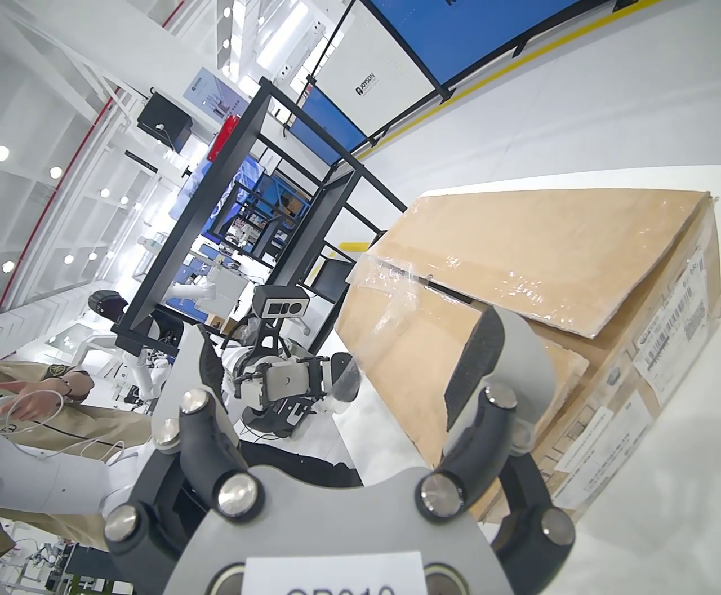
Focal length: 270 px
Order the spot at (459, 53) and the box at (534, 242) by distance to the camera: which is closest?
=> The box at (534, 242)
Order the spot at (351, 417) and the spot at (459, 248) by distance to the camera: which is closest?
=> The spot at (459, 248)
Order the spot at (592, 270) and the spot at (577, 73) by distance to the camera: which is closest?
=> The spot at (592, 270)
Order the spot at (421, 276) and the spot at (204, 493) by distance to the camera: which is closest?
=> The spot at (204, 493)
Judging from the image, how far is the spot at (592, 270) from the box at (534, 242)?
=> Roughly 5.4 centimeters
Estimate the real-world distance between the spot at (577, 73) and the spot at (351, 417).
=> Roughly 208.4 centimeters
